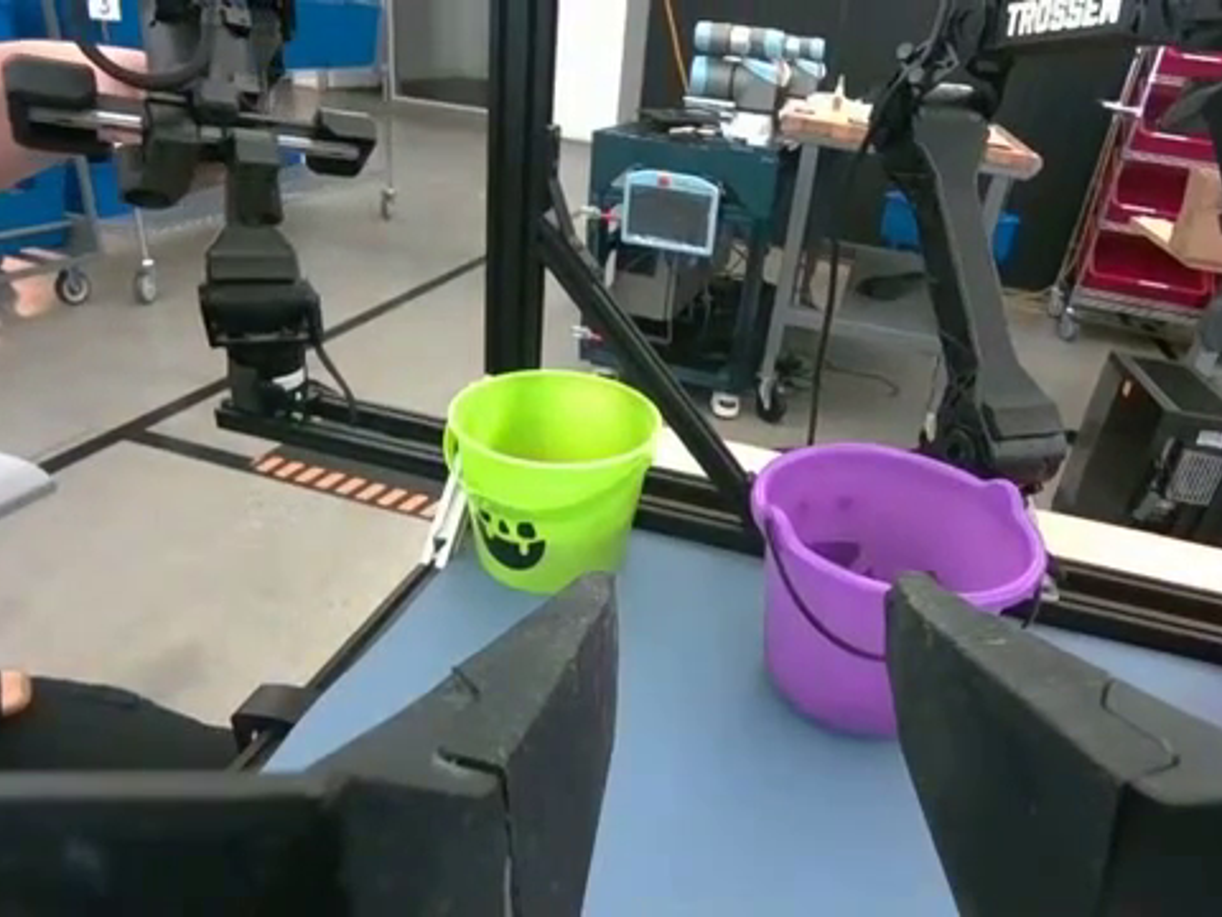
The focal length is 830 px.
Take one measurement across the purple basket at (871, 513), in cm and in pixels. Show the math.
Real size ≈ 14.8 cm
Edges: (768, 599), (1044, 572)
Size in pixels = √((1044 - 768)² + (599 - 572)²) = 277 px
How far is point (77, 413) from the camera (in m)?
2.372
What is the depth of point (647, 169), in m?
2.519
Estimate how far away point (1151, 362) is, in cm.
224.7
